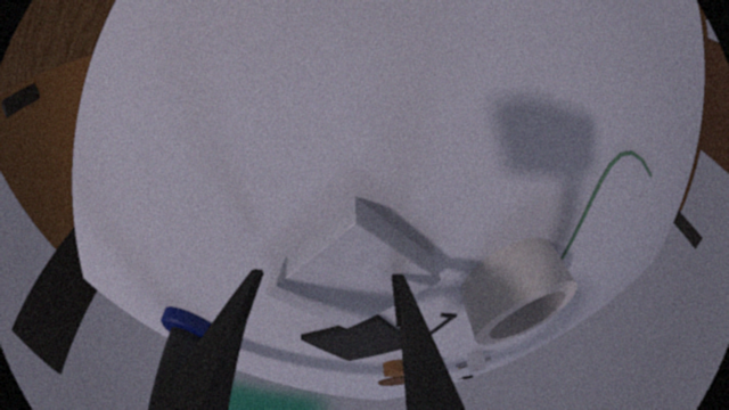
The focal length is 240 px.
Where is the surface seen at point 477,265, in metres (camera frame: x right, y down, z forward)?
(0.093, 0.050, 0.179)

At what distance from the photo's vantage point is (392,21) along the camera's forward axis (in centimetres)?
8.0

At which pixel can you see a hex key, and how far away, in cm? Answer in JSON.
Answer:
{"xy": [444, 314], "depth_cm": 22.3}

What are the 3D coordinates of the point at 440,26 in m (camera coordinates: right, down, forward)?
(0.033, -0.077, 0.082)

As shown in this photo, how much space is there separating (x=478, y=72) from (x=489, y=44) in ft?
0.050

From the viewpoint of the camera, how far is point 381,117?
0.107 m

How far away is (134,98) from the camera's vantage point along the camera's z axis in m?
0.084

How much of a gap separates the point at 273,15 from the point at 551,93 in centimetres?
14.6

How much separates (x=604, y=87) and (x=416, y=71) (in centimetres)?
13.6

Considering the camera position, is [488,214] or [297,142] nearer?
[297,142]

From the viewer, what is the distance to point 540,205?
0.145 meters

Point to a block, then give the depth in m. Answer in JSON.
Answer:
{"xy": [475, 362], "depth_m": 0.326}

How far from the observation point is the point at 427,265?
0.148 meters

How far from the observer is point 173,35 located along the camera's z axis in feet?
0.231

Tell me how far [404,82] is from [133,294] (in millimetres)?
393

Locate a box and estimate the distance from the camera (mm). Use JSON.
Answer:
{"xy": [351, 268], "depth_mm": 136}

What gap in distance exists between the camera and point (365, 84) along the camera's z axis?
0.098 m

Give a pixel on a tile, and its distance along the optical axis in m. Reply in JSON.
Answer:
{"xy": [357, 339], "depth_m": 0.237}

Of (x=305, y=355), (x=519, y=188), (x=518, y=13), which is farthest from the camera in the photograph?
(x=305, y=355)

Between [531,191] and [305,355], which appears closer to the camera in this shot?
[531,191]

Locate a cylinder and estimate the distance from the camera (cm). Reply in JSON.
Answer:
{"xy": [393, 368], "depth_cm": 30.4}

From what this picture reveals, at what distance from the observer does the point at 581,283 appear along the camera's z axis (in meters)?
0.243
